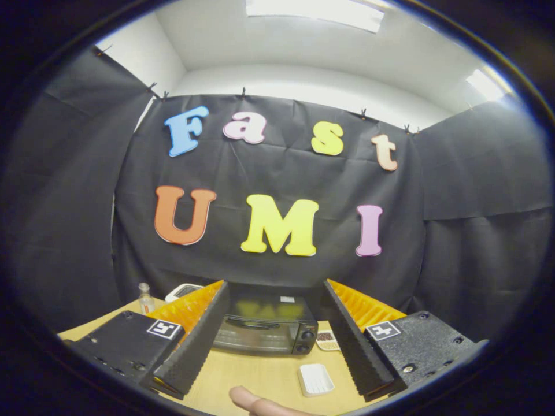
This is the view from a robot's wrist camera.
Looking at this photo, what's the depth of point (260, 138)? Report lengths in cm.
~92.0 centimeters

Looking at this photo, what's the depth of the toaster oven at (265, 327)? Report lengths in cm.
~39.0 centimeters

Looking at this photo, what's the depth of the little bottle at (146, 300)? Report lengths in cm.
~45.4 centimeters

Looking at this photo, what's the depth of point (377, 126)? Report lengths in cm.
~107.5 centimeters

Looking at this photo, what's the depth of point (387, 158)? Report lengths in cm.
~100.0 centimeters

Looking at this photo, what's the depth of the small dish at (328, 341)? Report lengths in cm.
~50.2 centimeters

